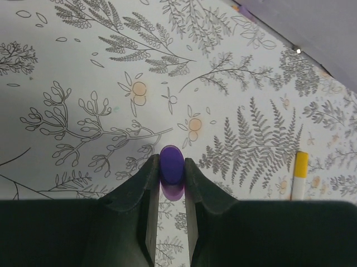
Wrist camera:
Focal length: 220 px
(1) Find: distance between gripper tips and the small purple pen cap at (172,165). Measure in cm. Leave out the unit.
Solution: 2.3
